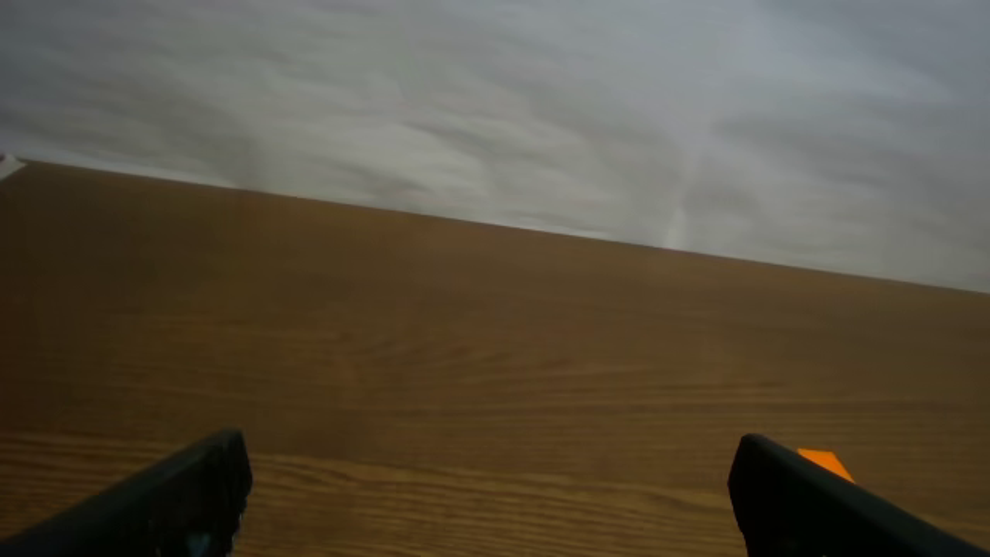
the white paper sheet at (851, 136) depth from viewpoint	597 millimetres.
